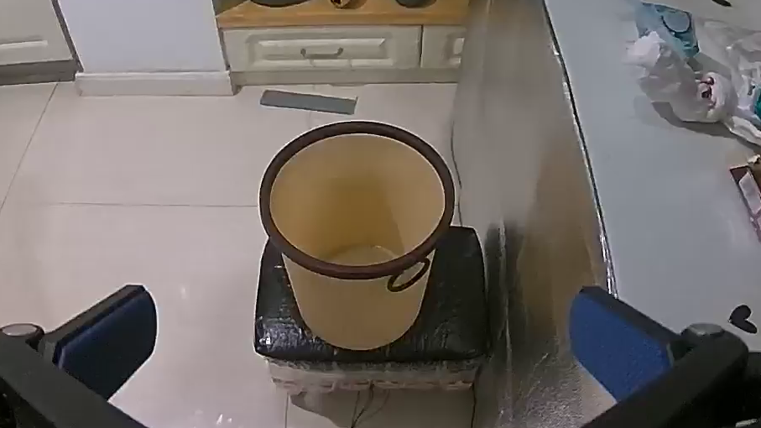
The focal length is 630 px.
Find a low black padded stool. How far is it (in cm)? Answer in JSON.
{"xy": [440, 353], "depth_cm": 92.5}
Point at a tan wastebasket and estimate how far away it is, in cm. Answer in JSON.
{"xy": [357, 198], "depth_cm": 95.4}
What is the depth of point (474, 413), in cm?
101.9
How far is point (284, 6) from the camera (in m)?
1.510
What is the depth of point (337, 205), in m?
0.956
